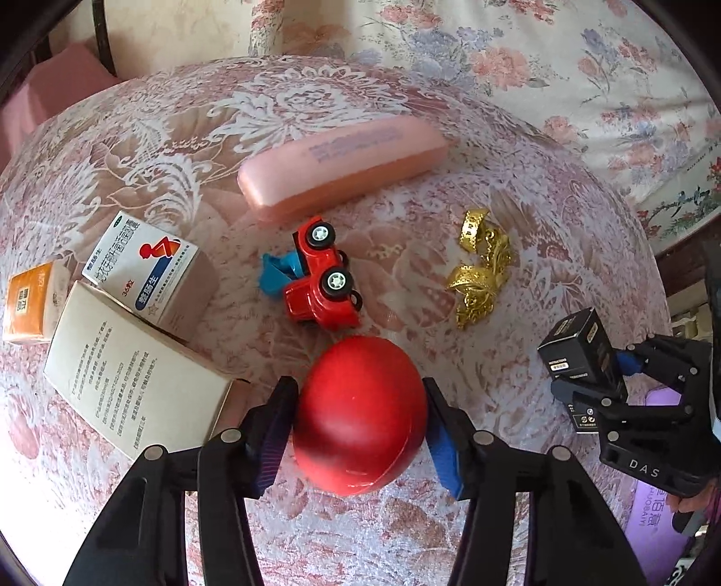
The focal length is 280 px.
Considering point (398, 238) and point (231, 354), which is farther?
point (398, 238)

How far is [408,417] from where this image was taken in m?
0.089

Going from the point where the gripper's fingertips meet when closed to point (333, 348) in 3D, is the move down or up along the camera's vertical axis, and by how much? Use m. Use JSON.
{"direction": "up", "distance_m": 0.020}

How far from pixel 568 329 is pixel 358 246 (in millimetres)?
149

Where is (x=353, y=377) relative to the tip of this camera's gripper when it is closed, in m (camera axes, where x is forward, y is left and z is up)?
(-0.037, 0.001, 0.012)

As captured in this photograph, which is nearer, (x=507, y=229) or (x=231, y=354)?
(x=231, y=354)

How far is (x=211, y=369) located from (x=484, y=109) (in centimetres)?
41.3

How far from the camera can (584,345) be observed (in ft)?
0.423

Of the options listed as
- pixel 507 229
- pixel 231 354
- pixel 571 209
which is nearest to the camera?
pixel 231 354

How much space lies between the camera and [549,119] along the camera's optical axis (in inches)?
16.38

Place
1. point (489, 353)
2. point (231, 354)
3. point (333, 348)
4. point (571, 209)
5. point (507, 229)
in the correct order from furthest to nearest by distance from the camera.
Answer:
point (571, 209) → point (507, 229) → point (489, 353) → point (231, 354) → point (333, 348)

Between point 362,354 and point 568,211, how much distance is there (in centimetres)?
30.4

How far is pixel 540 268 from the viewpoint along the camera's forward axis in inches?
7.48

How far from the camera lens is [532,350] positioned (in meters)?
0.164

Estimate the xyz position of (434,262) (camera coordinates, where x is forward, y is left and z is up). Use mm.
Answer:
(168, -49, 30)

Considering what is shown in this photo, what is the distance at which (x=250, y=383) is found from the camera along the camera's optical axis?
13.0cm

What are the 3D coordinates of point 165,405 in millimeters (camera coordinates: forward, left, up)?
(76, 67, -33)

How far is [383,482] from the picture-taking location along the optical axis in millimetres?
88

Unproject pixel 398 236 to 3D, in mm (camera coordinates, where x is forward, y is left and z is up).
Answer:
(170, -26, 47)

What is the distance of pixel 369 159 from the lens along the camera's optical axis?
0.152 meters

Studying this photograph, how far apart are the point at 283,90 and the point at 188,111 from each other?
0.324 ft

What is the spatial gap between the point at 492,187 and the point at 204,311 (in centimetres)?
24.3

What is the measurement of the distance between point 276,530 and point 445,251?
19.4cm

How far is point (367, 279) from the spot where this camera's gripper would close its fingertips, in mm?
60

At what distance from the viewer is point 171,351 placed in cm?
8.3

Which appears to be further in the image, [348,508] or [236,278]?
[236,278]

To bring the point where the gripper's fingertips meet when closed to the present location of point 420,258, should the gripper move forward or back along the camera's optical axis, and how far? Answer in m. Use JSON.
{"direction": "forward", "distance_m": 0.036}
